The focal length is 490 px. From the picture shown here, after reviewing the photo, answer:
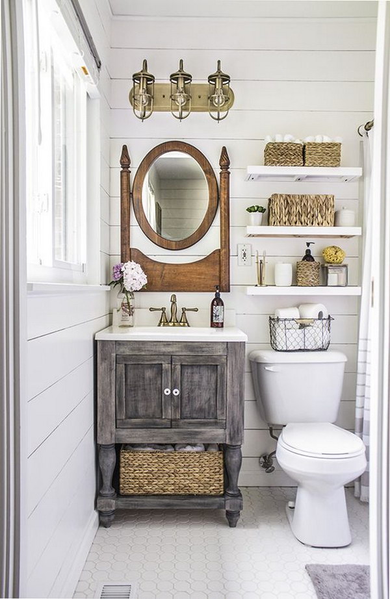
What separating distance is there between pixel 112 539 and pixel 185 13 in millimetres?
2722

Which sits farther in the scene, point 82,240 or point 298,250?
point 298,250

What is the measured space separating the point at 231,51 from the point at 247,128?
0.44 meters

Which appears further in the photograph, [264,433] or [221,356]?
[264,433]

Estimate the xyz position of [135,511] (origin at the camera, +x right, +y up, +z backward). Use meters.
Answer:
(-0.30, -1.08, -2.47)

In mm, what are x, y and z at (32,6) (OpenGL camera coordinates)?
(-491, 883, -1467)

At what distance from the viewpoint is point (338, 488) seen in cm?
216

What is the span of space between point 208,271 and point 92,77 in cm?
116

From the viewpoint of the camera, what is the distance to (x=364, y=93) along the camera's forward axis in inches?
109

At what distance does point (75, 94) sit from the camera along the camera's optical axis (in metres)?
2.13

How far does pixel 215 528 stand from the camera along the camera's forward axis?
2.30 m

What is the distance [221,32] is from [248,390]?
2034mm

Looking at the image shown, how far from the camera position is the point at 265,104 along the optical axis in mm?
2766

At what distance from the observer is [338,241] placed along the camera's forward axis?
110 inches

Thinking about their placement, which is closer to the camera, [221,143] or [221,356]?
[221,356]

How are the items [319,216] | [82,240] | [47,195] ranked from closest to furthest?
1. [47,195]
2. [82,240]
3. [319,216]

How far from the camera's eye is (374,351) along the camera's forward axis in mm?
1171

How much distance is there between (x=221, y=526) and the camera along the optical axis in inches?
91.6

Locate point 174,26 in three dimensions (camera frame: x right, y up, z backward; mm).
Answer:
(-115, 1531, -2732)

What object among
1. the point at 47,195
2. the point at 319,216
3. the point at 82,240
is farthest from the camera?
the point at 319,216

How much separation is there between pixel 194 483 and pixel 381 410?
139cm

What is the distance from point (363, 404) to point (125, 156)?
6.15 feet

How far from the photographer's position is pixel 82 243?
2266mm
